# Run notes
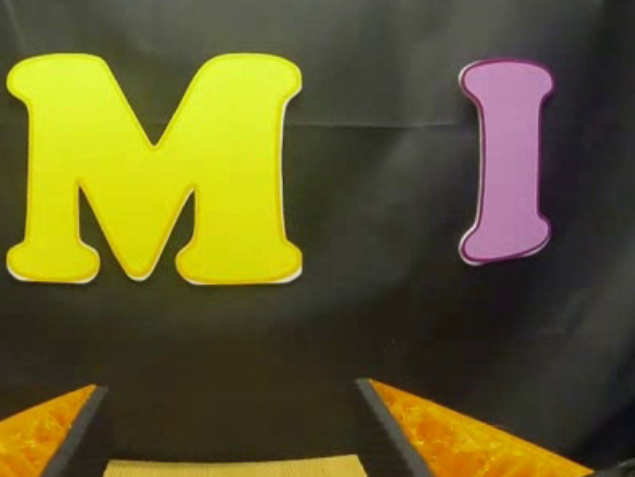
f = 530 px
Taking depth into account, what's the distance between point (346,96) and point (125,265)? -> It comes to 36.1 cm.
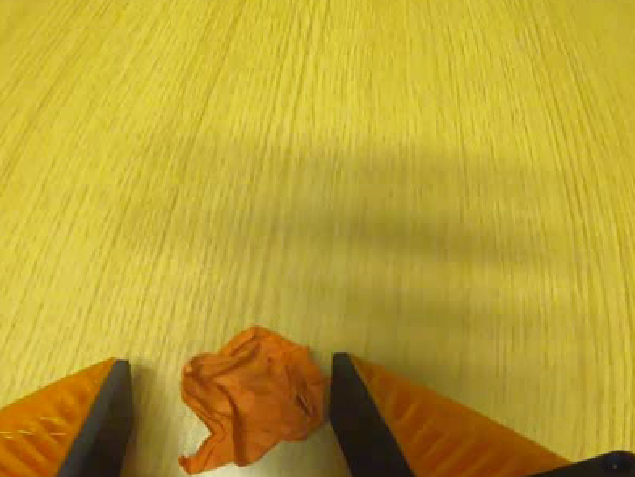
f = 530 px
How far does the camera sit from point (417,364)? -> Maybe 16.7 cm.
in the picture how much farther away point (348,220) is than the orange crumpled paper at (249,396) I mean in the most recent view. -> About 3.8 cm.
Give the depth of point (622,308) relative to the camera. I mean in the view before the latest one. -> It's 78.3 cm away.
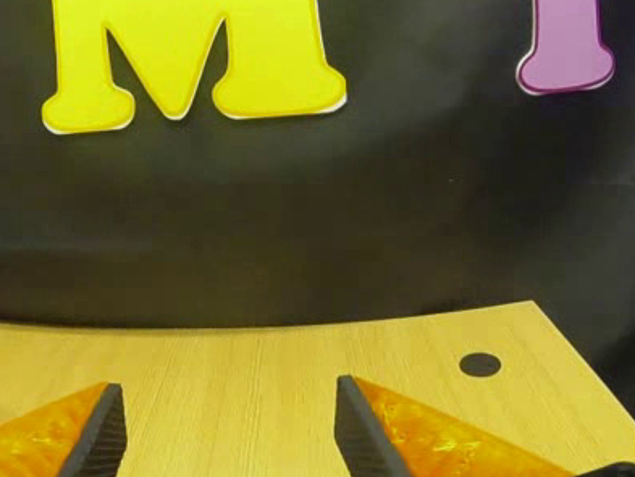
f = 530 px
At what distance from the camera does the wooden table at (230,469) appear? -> I'd estimate 50.1 cm.
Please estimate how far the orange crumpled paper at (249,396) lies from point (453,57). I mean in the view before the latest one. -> I'd say 20.0 cm.
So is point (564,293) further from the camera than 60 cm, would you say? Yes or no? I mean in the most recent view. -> Yes.
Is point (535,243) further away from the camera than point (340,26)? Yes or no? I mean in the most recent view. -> Yes.
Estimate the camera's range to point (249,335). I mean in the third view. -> It's 74.7 cm away.
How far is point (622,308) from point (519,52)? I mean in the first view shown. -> The distance is about 51.7 cm.
